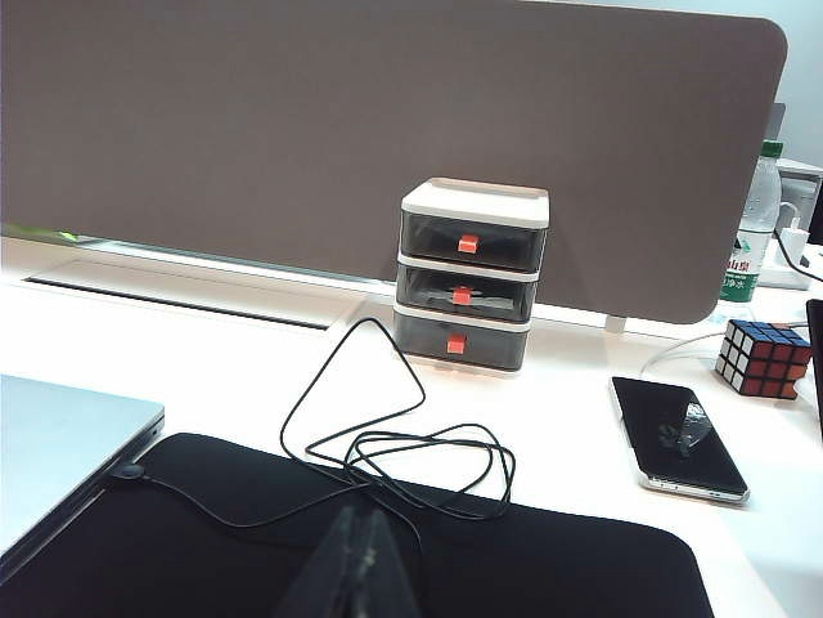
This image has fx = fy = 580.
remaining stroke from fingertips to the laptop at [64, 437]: 0.22 m
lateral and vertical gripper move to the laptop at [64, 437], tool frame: 0.23 m left, 0.20 m down
